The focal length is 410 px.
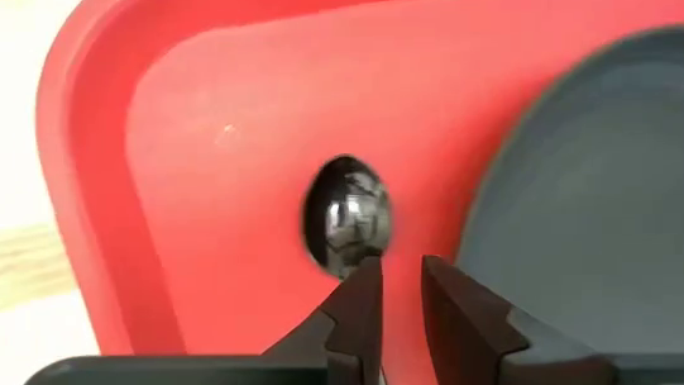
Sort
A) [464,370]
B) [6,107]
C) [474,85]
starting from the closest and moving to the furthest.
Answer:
[464,370] < [6,107] < [474,85]

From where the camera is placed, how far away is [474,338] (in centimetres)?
6.5

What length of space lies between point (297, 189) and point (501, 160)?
85 mm

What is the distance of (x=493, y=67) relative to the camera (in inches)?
7.32

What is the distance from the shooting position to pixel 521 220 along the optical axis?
184mm

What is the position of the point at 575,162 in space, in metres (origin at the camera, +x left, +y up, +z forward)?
(-0.110, 0.014, 0.187)

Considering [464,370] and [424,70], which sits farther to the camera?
[424,70]

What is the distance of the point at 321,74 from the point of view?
0.171 m

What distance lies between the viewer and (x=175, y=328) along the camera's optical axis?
0.526ft

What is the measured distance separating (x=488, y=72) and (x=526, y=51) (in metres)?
0.023

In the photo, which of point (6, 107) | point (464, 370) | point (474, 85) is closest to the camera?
point (464, 370)

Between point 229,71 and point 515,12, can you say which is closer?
point 229,71

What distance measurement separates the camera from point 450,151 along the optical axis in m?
0.183

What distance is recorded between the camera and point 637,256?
19.8cm

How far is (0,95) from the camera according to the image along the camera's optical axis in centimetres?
15.1

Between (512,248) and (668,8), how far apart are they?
0.153 meters

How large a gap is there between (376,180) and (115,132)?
9.7 cm

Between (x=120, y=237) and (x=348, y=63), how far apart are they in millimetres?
109

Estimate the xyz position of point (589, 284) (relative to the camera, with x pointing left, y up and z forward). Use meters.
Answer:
(-0.122, -0.045, 0.193)

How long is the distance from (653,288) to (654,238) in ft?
0.084

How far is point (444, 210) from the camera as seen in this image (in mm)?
184

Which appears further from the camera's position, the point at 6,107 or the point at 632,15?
the point at 632,15

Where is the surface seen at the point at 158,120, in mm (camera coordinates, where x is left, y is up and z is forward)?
(69, 27, 159)
